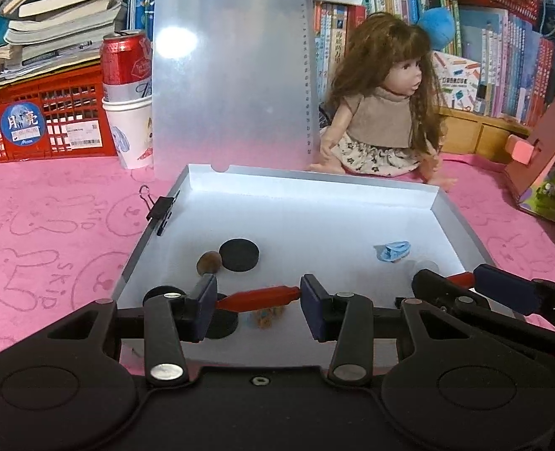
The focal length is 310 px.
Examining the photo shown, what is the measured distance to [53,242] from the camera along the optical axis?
10.08 inches

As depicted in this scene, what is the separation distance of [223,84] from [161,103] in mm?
87

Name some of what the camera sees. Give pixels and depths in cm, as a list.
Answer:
- red basket (28, 122): 36.9 cm
- doll (384, 127): 40.2 cm
- blue hair clip (392, 251): 27.0 cm
- white tray (304, 189): 34.3 cm
- upright clipboard (233, 68): 37.8 cm
- brown nut (208, 263): 24.3 cm

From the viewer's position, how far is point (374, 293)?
245 mm

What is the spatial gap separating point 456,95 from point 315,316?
535mm

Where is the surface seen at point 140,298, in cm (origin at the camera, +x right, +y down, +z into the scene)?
(-9.8, 5.4, 20.6)

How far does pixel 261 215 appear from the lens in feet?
1.037

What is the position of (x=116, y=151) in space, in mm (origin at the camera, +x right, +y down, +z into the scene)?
(-243, -109, 417)

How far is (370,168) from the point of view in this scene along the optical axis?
0.430 meters

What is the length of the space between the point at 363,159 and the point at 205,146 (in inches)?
8.85

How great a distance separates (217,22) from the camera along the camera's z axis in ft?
1.151

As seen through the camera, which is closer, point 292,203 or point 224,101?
point 292,203

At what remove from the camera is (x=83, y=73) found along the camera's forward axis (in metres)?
0.338

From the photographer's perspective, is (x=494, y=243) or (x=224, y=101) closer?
(x=494, y=243)

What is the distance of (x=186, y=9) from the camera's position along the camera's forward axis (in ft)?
1.083

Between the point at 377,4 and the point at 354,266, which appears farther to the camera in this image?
the point at 377,4

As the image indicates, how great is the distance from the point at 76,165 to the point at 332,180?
1.192ft

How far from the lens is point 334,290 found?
0.246 meters
